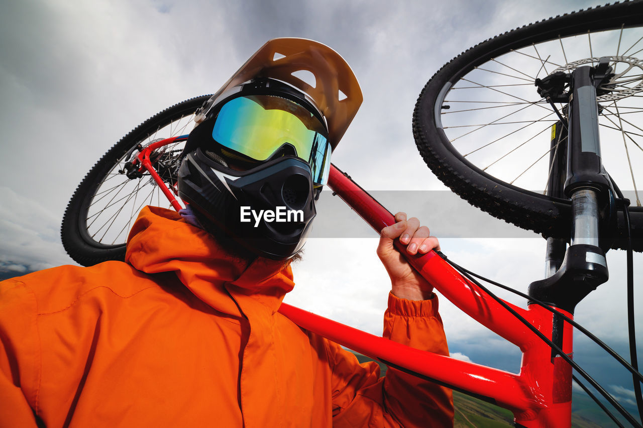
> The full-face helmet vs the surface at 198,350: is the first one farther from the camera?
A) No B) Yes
B
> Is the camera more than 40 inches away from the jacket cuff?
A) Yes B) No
B
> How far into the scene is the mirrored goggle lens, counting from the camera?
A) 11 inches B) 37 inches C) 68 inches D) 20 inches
D
